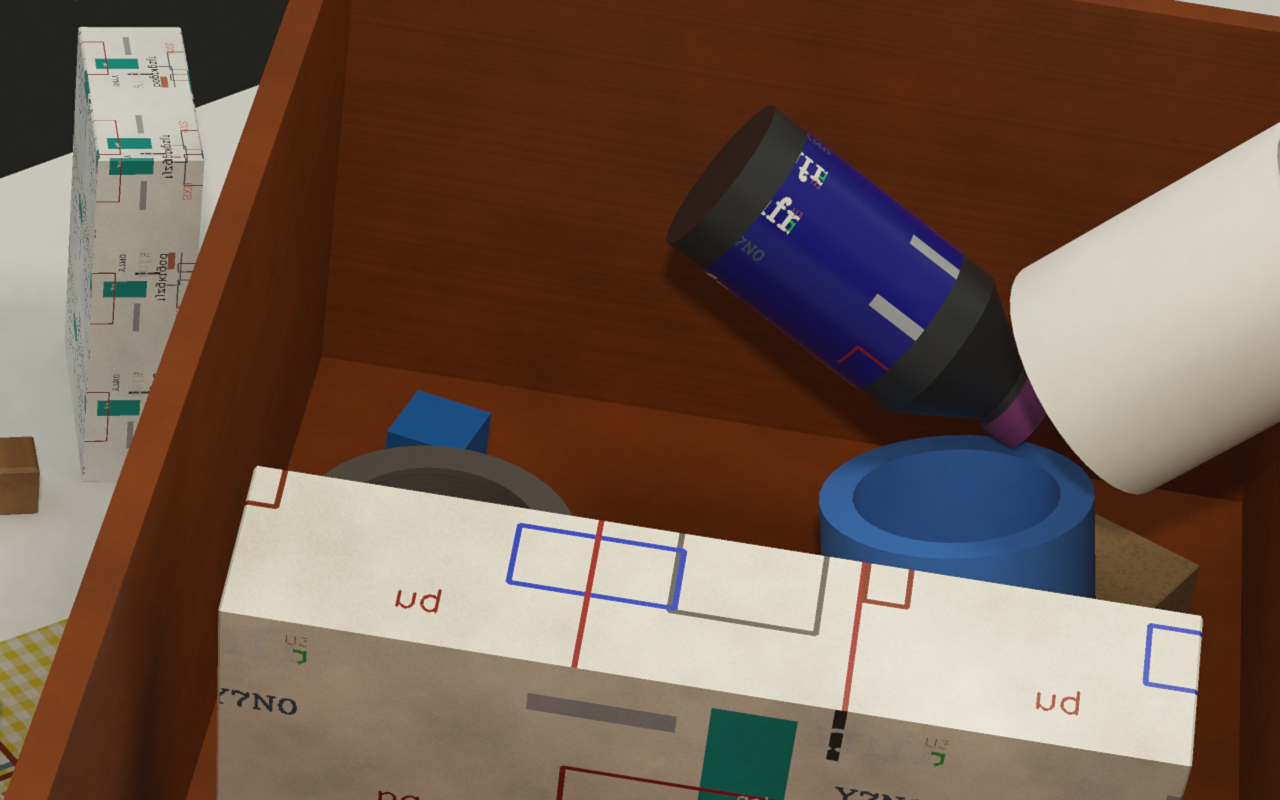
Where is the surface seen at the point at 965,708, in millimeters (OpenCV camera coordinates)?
(100, 95, 1390)

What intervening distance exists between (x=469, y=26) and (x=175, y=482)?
1.151ft

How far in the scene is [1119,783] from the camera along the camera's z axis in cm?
139.5

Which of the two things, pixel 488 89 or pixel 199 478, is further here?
pixel 488 89

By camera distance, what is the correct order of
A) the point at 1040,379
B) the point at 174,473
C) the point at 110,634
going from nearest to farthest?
the point at 110,634
the point at 174,473
the point at 1040,379

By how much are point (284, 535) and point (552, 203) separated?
394 millimetres

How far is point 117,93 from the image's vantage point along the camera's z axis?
170.6cm

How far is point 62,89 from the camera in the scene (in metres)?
3.34

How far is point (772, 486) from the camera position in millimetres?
1798

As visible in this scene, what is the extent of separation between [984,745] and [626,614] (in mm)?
118

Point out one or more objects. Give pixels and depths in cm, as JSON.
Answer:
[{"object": "bottle", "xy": [855, 279], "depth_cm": 163.7}]

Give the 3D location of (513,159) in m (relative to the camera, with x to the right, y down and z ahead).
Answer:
(-0.049, -0.094, 1.771)

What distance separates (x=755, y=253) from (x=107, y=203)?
0.802ft

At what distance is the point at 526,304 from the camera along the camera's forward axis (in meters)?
1.81

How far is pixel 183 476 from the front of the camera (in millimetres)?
1460

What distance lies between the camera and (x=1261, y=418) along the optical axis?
5.113ft

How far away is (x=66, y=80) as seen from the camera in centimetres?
335.4

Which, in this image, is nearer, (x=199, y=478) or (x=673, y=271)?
(x=199, y=478)
